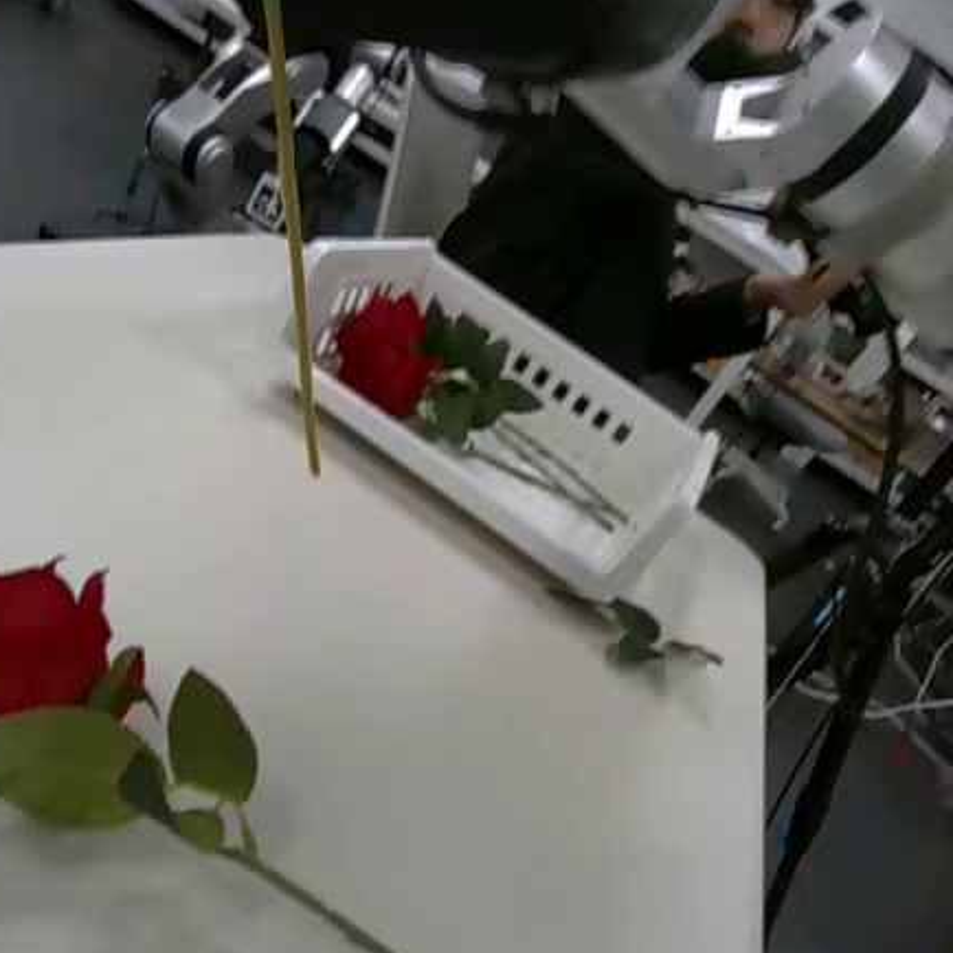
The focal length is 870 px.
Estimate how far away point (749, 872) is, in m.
0.533
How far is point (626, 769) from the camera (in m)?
0.553
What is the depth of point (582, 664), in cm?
63.0
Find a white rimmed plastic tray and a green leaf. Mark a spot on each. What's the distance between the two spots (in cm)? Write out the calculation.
White rimmed plastic tray: pixel (640, 455), depth ≈ 87.0 cm
Green leaf: pixel (205, 734), depth ≈ 32.9 cm
Gap in the image plane ≈ 35.9 cm
Depth gap = 87.0 - 32.9 = 54.1 cm
Straight-line distance = √(gap in the image plane² + depth gap²) = √(35.9² + 54.1²) = 64.9 cm
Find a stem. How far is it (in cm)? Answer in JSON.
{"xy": [277, 881], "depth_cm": 35.7}
